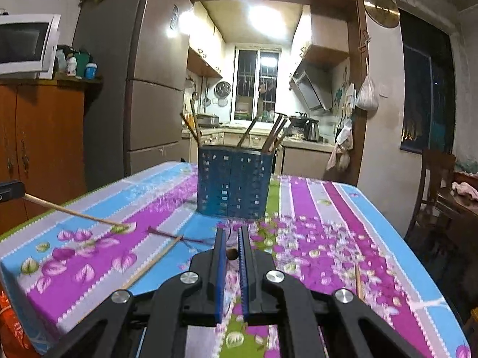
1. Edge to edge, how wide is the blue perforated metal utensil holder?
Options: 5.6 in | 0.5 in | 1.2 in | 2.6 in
5.6 in
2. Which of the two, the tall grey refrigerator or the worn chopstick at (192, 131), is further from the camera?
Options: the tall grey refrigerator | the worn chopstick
the tall grey refrigerator
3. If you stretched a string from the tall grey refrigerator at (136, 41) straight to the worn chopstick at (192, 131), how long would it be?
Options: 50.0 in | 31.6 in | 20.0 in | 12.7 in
31.6 in
